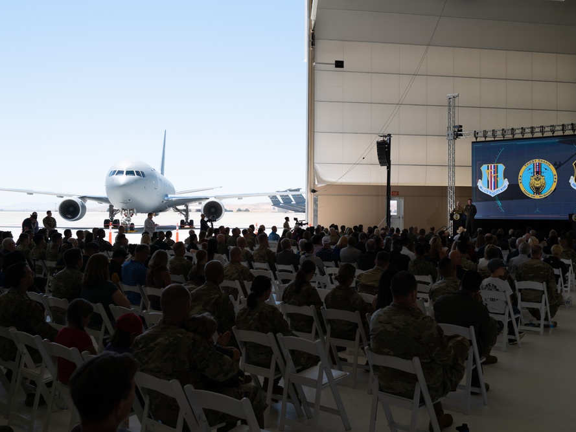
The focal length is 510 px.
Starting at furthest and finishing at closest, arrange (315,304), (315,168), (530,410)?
(315,168) > (315,304) > (530,410)

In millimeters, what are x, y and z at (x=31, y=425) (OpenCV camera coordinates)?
(-1708, 1398, 3372)

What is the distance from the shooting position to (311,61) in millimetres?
21620

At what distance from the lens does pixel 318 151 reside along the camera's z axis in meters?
22.1

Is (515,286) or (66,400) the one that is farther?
(515,286)

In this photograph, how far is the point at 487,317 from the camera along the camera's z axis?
4220 mm

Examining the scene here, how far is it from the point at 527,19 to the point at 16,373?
83.3ft

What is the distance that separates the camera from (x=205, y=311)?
426 cm

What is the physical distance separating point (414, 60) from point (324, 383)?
21.1 meters

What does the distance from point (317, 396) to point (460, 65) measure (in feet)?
73.0

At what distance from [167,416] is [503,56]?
24.2m

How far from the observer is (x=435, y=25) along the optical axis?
22.5 m

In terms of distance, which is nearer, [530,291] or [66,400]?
[66,400]

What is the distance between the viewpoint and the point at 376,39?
2202cm

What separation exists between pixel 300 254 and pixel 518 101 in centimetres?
1881

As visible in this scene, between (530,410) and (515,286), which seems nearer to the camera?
(530,410)

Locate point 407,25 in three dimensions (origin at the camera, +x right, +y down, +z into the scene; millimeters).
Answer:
(5172, -8269, 22336)

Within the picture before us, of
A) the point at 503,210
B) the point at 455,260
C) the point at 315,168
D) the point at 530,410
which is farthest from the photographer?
the point at 315,168

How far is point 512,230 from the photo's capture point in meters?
12.8

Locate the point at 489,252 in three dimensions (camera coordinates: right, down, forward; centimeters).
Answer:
(261, 48, 669)

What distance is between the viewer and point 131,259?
6249 millimetres

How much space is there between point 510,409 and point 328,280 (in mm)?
2855

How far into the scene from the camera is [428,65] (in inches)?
887
